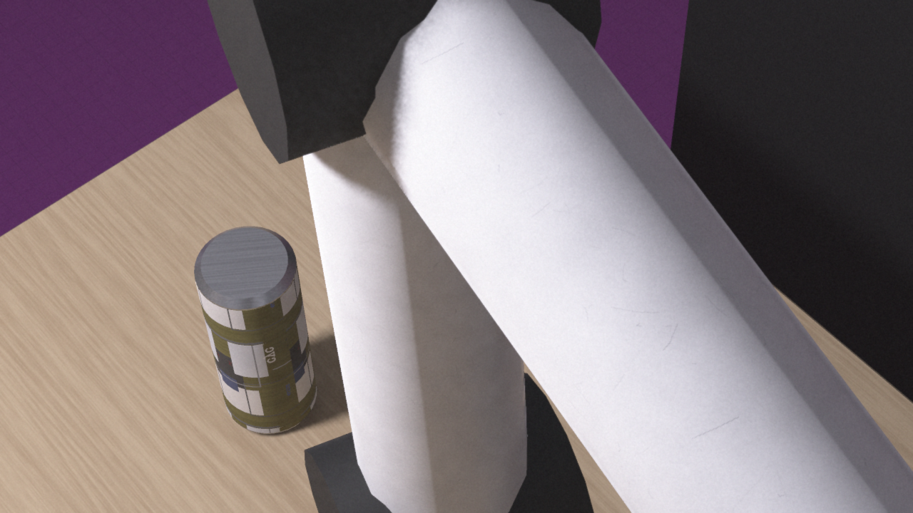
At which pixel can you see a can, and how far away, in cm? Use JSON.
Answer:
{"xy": [257, 328], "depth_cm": 91.5}

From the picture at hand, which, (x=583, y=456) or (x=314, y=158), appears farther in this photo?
(x=583, y=456)

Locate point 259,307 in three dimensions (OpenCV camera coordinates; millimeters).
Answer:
(-100, 26, 902)

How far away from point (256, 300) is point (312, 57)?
1.336 ft

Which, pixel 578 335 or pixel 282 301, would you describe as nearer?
pixel 578 335

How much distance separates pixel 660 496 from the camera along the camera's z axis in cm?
49.5

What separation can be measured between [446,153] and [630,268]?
2.52 inches

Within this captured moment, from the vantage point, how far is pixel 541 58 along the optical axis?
51.2 cm

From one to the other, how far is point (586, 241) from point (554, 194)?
1.6cm

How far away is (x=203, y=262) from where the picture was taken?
2.995 feet

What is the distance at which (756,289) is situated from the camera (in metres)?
0.504

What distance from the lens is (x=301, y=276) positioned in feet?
3.513

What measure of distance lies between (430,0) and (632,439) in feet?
0.455

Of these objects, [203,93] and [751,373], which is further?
[203,93]

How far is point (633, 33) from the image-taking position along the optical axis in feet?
7.175

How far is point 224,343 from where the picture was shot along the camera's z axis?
0.933 m

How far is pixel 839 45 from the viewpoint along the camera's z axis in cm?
139.9

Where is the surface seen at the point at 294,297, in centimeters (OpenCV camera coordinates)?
(-8.4, 2.1, 92.2)
